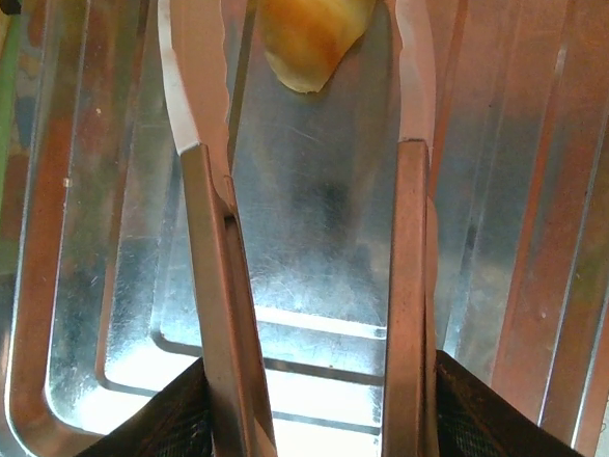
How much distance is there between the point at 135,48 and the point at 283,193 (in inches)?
3.40

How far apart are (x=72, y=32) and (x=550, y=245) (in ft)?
0.720

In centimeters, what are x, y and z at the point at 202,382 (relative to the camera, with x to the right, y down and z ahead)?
(-2.0, 3.0, 7.8)

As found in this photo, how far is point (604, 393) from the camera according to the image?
16.7cm

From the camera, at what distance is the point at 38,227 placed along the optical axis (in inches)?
6.84

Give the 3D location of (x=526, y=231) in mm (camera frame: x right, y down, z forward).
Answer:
(94, 1, 169)

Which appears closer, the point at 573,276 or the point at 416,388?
the point at 416,388

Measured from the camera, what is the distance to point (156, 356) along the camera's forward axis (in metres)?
0.177

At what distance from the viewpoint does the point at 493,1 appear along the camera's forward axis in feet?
0.540

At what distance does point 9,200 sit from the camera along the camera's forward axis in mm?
170

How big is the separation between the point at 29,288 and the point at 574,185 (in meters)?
0.237

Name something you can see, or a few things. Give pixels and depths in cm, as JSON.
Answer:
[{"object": "tray", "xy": [520, 192], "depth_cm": 16.8}]

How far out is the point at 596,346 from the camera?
0.165 m

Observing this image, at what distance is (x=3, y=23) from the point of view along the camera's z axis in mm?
161

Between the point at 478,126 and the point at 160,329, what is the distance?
0.162 metres

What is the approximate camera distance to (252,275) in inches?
6.86

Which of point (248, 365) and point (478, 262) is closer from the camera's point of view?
point (248, 365)
